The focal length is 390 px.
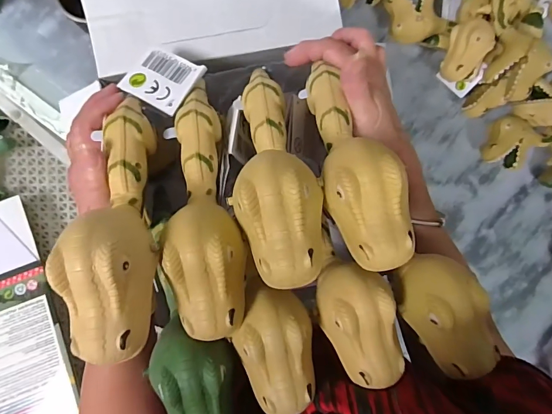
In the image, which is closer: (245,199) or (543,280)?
(245,199)

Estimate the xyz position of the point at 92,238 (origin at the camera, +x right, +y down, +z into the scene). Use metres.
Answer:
(-0.084, 0.015, 0.176)

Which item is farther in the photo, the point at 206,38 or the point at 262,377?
the point at 206,38

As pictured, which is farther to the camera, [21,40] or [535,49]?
[21,40]

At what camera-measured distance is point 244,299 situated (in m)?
0.224

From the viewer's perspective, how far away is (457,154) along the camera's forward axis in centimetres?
57.2

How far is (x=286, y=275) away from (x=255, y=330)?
41mm

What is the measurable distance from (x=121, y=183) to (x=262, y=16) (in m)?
0.195

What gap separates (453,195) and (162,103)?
45.9 cm

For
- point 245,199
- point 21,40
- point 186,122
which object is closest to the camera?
point 245,199

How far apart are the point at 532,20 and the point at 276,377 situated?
53.8 centimetres

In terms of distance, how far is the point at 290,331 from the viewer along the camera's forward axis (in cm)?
21.3

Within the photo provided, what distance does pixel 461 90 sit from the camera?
1.724 feet

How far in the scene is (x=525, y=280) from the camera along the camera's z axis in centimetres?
59.2

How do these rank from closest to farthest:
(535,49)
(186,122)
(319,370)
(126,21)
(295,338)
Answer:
(295,338), (319,370), (186,122), (126,21), (535,49)

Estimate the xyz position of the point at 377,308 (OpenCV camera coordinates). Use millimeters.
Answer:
(58, 57, 219)

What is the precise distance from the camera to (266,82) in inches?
11.06

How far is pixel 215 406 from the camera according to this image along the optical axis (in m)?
0.222

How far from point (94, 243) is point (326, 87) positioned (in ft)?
0.612

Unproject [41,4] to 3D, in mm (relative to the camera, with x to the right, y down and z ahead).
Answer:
(-305, -262, 502)

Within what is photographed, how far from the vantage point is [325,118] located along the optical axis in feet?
0.887

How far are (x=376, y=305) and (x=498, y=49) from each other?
1.410 ft

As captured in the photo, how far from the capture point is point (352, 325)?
8.54 inches
